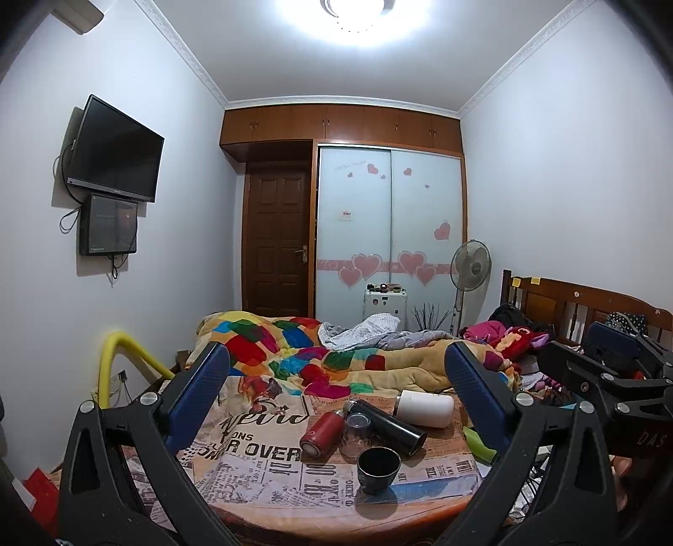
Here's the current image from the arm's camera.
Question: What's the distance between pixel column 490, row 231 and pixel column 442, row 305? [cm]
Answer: That's roughly 89.3 centimeters.

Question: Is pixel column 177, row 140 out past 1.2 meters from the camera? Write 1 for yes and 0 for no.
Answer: 1

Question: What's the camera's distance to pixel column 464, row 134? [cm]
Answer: Estimated at 227.6 centimeters.

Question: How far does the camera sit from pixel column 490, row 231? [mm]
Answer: It's roughly 1964 millimeters from the lens.

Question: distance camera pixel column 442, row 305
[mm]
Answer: I'd estimate 2458 millimeters.

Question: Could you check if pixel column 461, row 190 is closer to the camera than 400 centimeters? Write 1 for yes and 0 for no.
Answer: 1

